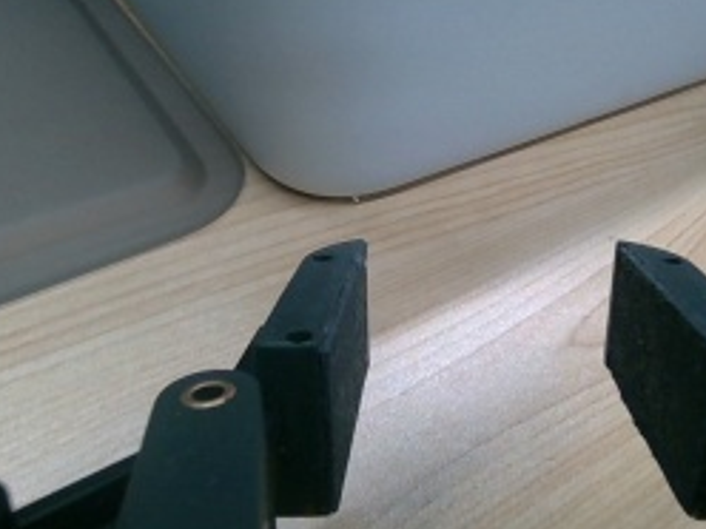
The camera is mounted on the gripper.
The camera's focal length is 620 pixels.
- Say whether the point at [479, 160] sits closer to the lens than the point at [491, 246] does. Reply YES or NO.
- NO
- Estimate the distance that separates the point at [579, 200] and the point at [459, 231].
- 0.045 m
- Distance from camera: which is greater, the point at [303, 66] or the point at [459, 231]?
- the point at [459, 231]
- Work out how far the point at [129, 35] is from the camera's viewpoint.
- 0.228 m
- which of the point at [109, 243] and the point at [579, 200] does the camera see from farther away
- the point at [579, 200]
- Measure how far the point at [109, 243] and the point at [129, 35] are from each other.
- 0.101 m
